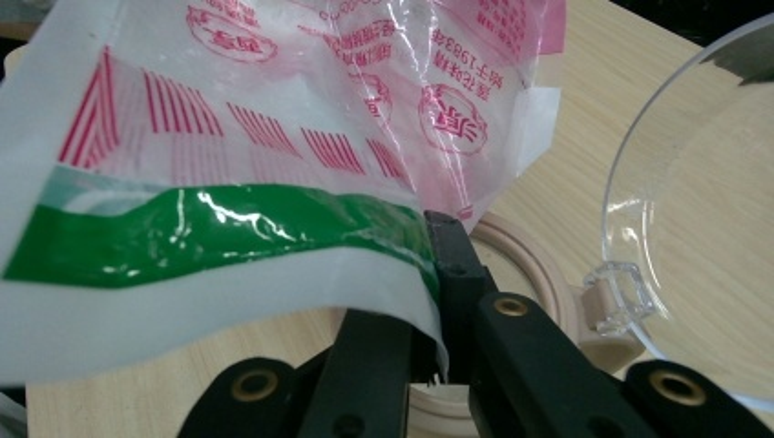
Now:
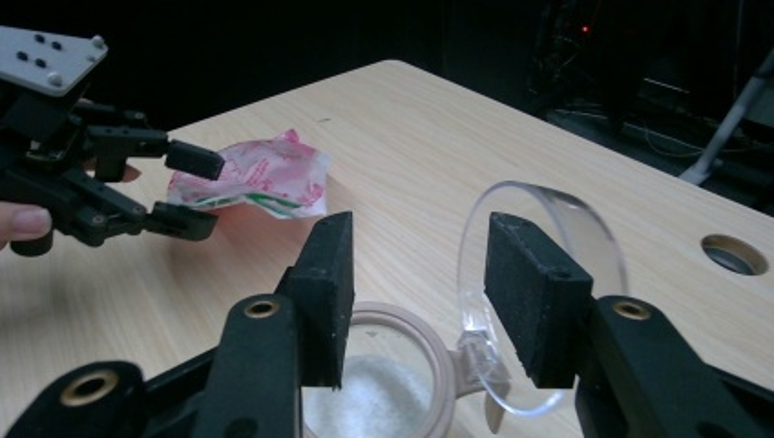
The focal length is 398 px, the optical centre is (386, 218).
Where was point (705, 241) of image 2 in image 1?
out of view
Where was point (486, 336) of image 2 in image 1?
[638, 272]
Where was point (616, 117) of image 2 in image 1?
hidden
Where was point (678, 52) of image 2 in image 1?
out of view
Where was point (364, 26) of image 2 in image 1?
out of view
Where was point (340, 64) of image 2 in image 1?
out of view
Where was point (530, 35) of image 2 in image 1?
out of view
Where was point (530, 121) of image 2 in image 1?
[653, 30]
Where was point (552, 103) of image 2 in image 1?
hidden
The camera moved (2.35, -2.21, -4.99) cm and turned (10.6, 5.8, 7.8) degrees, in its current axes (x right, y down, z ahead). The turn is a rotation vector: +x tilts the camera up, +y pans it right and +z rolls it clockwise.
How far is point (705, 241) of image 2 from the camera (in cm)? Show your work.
Match in image 1: out of view, so can't triangulate
Depth ~ 36.8 cm
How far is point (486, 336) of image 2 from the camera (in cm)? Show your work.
Match in image 1: (638, 272)
Lens distortion: small
With the camera's turn undone = (638, 272) rotated by (-10.6, -5.8, -7.8) degrees = (602, 312)
Shift in x = 602 - 486 = 116 px
Pixels from centre = 602 - 386 = 216 px
Depth = (focal length * move right - pixels from centre * move ahead) / shift = (398 * 2.35 - 216 * (-4.99)) / 116 = (935.3 - (-1077.84)) / 116 = 2013.14 / 116 = 17.4 cm
